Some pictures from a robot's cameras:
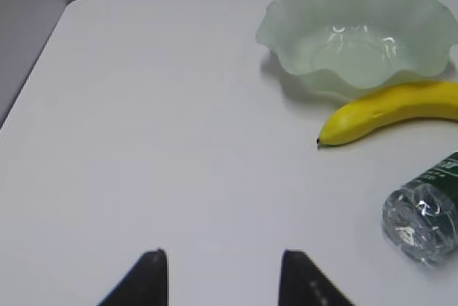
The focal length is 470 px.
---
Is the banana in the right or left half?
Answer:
right
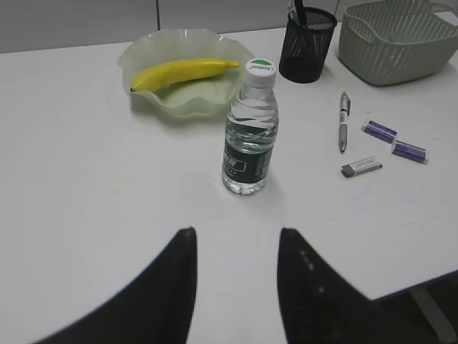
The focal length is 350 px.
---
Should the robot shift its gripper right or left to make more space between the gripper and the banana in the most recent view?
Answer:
right
